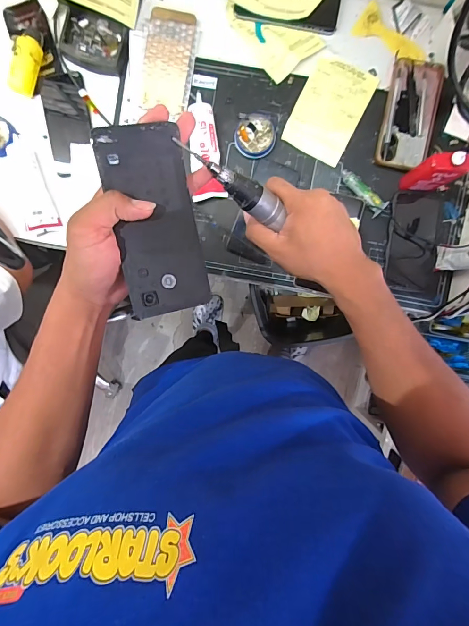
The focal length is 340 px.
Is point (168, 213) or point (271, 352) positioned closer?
point (168, 213)

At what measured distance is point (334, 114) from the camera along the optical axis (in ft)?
1.786

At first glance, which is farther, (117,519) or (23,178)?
(23,178)

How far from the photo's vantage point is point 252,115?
0.540 m

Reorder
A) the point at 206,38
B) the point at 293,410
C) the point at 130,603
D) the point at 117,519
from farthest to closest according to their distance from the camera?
the point at 206,38 → the point at 293,410 → the point at 117,519 → the point at 130,603

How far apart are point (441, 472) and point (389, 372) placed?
10.5 centimetres

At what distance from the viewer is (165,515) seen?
0.541ft

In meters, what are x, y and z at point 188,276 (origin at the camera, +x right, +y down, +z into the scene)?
(-0.043, -0.034, 0.319)

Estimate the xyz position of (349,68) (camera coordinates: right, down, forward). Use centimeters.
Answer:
(18.1, -38.6, 53.8)

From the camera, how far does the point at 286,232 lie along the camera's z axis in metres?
0.352

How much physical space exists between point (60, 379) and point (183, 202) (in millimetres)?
200

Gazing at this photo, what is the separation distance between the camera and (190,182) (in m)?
0.322

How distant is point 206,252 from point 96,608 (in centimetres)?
49.2

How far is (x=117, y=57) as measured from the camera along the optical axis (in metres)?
0.530

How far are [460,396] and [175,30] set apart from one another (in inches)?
24.86

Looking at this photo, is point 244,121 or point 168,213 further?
point 244,121

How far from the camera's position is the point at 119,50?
0.528 m

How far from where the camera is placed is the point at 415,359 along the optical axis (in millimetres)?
338

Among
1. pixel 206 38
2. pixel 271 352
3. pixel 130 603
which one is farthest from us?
pixel 271 352

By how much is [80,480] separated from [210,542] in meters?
0.088

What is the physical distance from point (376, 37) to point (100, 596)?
71.7 centimetres

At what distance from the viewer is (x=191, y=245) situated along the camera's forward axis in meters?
0.317

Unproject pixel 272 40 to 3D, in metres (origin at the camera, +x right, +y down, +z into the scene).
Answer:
(0.060, -0.424, 0.531)
